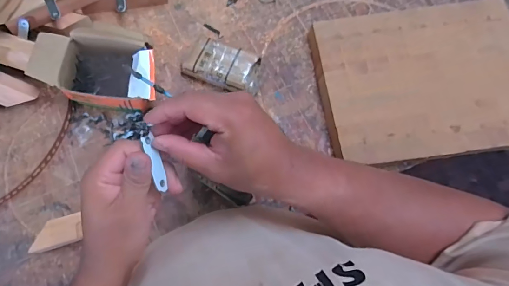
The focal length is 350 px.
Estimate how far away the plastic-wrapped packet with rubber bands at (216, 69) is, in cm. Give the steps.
Endpoints: (182, 62), (258, 89)
Actual span: about 13.9 cm
Span in pixels = sqrt((258 - 182)^2 + (89 - 62)^2) = 81 px
Distance = focal length * actual span / span in pixels = 350 * 13.9 / 81 = 60.1 cm
